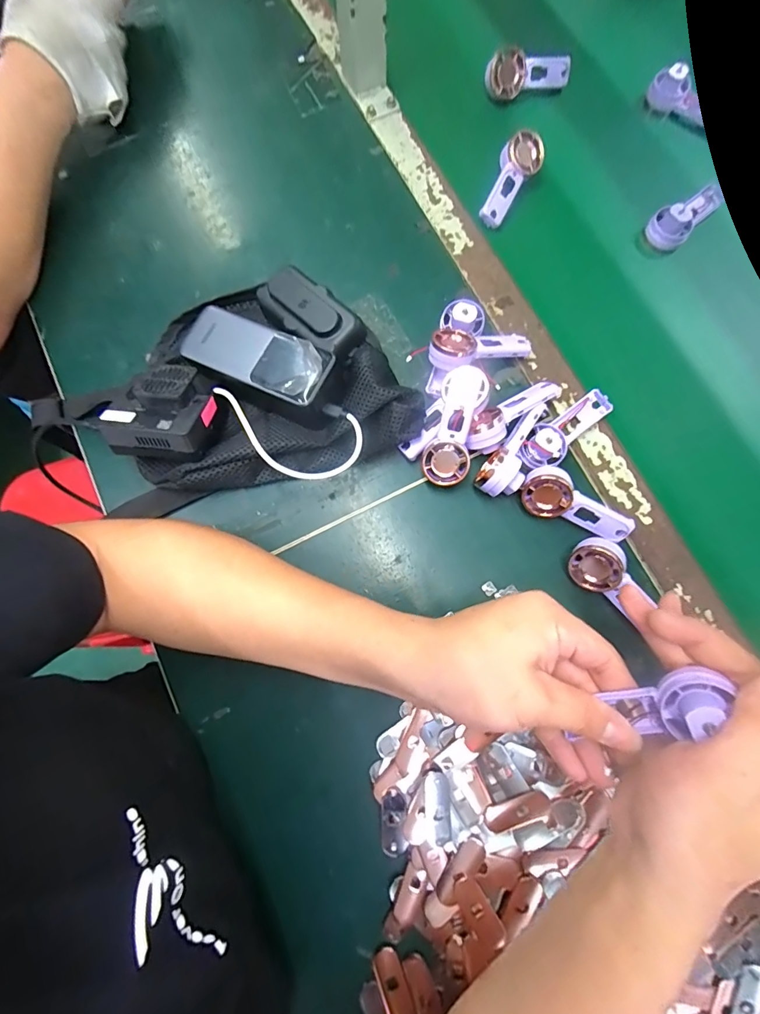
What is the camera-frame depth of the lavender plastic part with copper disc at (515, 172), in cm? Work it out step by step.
Edge pixels: (538, 134), (480, 218)
Real size across the line of sight ≈ 10.6 cm
Size in the image = sqrt((538 - 480)^2 + (218 - 134)^2) = 102 px
Focal length ≈ 430 px
Depth = focal length * real size / size in the image = 430 * 10.6 / 102 = 44.7 cm
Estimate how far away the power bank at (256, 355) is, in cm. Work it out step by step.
Edge pixels: (189, 327), (323, 382)
Real size across the line of sight ≈ 11.8 cm
Size in the image = sqrt((323 - 189)^2 + (382 - 327)^2) = 145 px
Depth = focal length * real size / size in the image = 430 * 11.8 / 145 = 35.0 cm
